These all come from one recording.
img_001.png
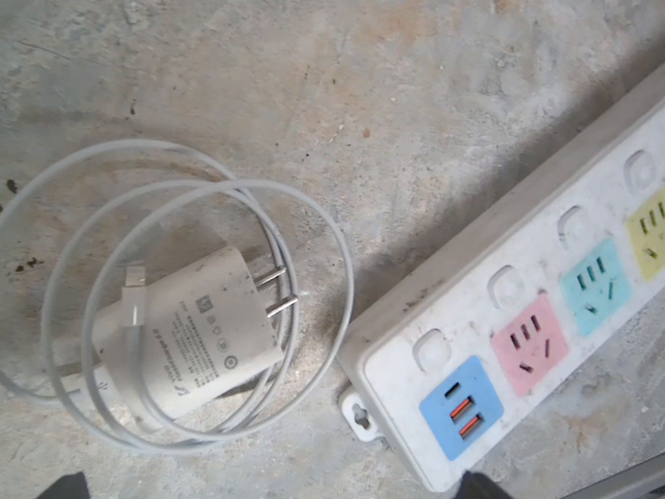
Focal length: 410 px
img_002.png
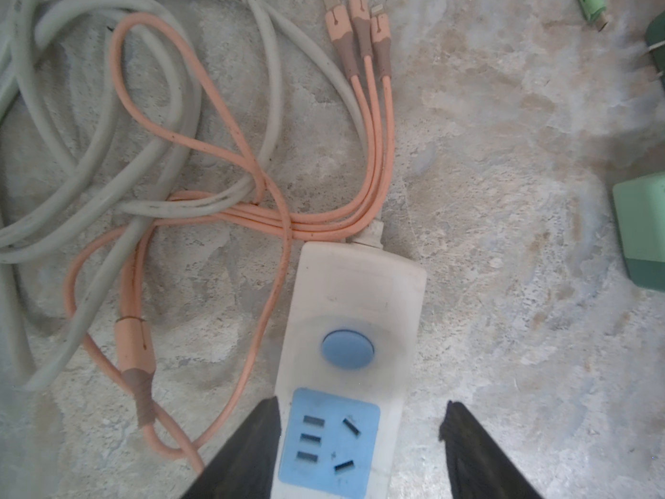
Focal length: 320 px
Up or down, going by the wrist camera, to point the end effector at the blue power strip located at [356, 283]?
Up.

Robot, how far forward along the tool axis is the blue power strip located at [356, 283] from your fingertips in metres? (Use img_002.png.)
~0.040 m.

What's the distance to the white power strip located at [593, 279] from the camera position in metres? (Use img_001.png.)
~0.189 m.

